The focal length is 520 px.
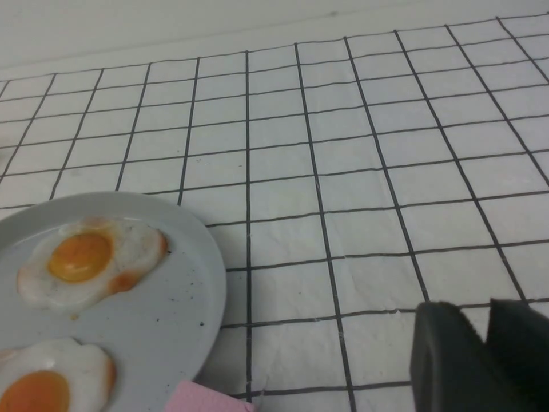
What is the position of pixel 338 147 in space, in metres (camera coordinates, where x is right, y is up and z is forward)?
(0.048, 0.043, 0.386)

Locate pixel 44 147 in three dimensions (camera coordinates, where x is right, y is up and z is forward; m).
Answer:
(-0.191, 0.049, 0.430)

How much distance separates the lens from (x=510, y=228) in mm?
309

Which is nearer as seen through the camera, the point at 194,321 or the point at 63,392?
the point at 63,392

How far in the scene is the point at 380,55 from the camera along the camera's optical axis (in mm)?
484

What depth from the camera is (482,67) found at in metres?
0.45

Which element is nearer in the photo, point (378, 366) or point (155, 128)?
point (378, 366)

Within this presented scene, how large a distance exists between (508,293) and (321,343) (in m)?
0.10

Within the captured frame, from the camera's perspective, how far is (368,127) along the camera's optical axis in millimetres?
402

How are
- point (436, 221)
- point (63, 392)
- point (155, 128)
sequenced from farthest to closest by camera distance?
point (155, 128)
point (436, 221)
point (63, 392)

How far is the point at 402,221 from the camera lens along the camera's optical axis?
0.32 metres

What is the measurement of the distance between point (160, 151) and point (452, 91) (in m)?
0.24

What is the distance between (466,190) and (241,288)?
0.16 meters

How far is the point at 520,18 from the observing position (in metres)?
0.51

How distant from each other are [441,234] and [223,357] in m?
0.15

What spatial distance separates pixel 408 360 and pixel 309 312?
0.184 ft

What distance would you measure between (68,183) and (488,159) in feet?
0.99

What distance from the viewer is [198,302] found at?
288 mm

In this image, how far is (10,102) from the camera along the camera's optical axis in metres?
0.50

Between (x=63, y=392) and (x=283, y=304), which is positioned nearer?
(x=63, y=392)

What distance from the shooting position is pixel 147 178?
38.4 centimetres

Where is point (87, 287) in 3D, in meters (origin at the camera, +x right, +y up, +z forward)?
(-0.109, -0.047, 0.299)

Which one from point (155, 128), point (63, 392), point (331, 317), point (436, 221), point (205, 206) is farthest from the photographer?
point (155, 128)
